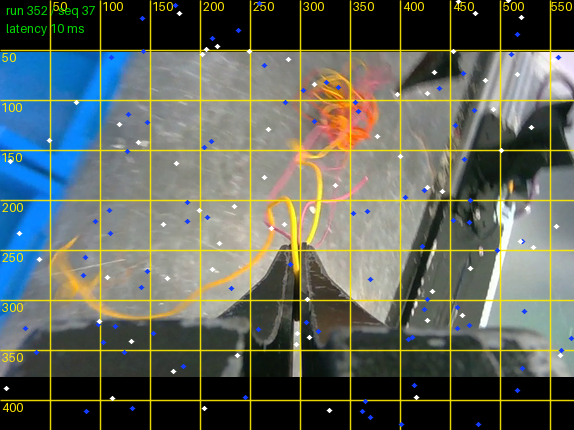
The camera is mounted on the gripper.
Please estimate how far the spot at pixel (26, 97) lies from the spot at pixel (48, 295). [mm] Approximately 191 mm.
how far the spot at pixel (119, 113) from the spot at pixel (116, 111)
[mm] Approximately 3 mm.
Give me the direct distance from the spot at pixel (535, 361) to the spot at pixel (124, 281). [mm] Approximately 387 mm.
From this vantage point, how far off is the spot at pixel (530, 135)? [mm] Approximately 451 mm.
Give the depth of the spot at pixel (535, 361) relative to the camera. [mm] Approximately 31 mm.
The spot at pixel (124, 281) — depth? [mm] Approximately 369 mm.
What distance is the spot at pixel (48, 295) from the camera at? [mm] Approximately 345 mm.
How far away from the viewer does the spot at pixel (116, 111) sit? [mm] Approximately 392 mm.
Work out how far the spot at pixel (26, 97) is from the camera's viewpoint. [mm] Approximately 362 mm.
